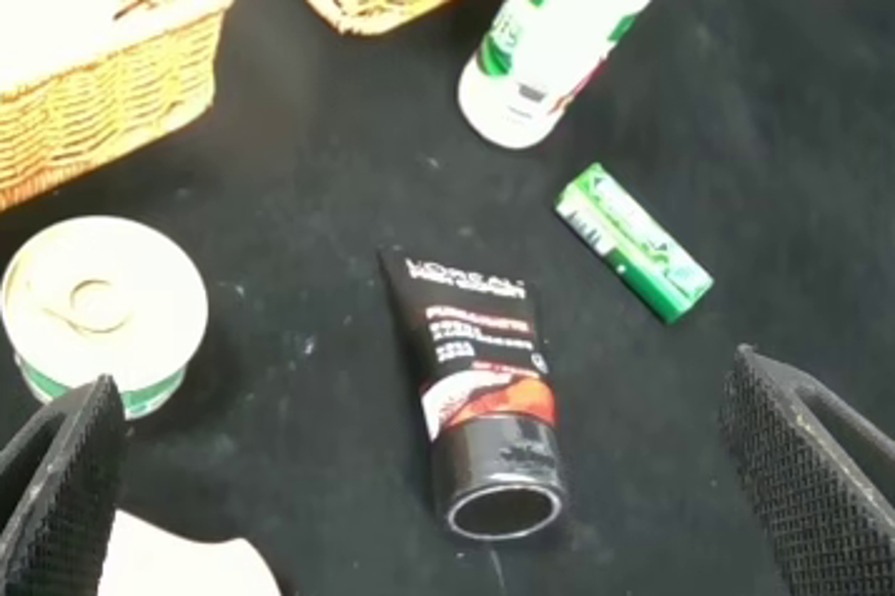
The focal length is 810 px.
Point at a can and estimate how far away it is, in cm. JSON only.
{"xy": [104, 291], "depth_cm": 26.9}
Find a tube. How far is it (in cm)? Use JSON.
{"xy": [465, 309], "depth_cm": 32.7}
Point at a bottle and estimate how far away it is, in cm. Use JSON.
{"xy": [570, 8], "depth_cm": 32.9}
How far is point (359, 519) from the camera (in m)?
0.304
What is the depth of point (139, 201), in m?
0.327
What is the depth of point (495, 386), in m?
0.297
